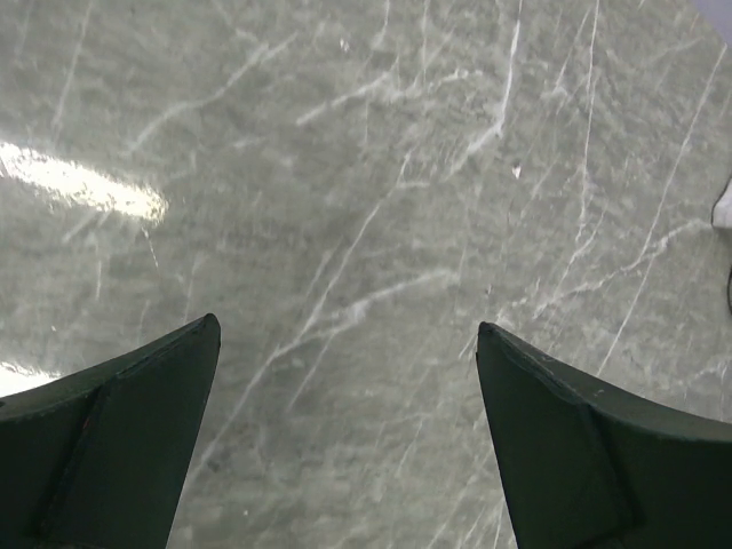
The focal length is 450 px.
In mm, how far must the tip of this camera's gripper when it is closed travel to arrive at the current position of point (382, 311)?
174

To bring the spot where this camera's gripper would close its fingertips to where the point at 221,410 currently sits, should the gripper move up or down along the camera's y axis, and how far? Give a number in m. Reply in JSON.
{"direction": "down", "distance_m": 0.063}

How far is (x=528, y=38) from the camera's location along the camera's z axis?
38.2 centimetres

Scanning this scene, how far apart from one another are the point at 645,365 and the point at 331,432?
37.2 centimetres

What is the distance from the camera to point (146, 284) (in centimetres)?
25.0

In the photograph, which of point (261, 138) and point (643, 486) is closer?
point (643, 486)

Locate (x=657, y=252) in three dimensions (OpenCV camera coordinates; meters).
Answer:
(0.319, -0.027, 0.483)

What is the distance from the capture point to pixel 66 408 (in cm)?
7.5

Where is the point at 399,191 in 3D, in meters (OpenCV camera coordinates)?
(0.026, -0.062, 0.326)

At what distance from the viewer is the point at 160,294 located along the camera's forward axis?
9.97 inches

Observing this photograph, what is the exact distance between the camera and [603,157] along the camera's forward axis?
0.43 m

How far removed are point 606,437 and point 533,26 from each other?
1.349ft

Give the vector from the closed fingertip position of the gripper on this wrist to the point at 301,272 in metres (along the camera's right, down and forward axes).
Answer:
(-0.035, -0.021, 0.143)

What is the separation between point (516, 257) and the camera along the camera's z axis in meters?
0.38

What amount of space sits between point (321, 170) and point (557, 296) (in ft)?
0.82

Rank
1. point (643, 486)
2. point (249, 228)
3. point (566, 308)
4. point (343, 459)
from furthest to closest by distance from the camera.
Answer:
point (566, 308) → point (343, 459) → point (249, 228) → point (643, 486)

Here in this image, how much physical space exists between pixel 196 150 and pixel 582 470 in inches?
9.90

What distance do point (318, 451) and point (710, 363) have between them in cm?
52.0

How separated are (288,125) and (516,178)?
20.2cm

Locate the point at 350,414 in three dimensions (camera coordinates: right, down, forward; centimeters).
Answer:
(-1.0, 9.6, 31.3)

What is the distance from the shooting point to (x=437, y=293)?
345 millimetres

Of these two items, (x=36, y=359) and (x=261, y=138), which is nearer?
(x=36, y=359)

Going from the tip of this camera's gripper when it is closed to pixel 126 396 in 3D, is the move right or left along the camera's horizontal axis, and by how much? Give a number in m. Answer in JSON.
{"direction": "left", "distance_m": 0.044}

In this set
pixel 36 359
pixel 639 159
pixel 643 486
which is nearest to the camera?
pixel 643 486

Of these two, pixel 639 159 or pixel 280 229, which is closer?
pixel 280 229

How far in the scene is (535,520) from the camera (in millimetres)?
98

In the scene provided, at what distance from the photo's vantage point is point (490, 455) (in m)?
0.38
